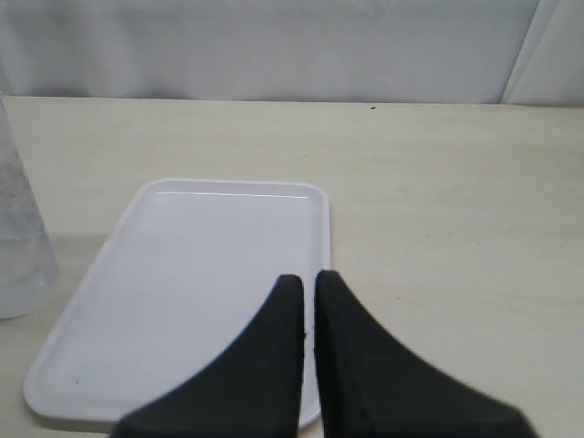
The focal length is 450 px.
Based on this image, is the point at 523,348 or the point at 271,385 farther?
the point at 523,348

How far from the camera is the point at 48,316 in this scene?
0.35m

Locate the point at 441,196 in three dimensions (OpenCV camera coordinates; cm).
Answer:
(16.1, -0.7, 48.4)

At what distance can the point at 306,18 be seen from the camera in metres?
0.60

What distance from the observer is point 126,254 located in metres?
0.40

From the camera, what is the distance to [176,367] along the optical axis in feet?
1.03

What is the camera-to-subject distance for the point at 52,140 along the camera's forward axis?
22.41 inches

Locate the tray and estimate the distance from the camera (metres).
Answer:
(183, 275), 0.384 metres

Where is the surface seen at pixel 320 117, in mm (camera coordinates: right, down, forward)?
(42, -122, 637)

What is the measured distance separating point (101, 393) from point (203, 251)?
144 mm

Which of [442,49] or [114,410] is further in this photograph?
[442,49]

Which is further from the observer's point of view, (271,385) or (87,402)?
(87,402)

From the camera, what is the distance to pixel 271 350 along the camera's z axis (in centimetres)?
7.7

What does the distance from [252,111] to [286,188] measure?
21.0 cm

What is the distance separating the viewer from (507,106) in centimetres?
67.3

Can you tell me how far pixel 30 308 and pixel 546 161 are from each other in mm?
559

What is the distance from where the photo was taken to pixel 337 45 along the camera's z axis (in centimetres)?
62.4

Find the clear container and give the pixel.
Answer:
(16, 247)

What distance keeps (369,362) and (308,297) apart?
0.30 meters
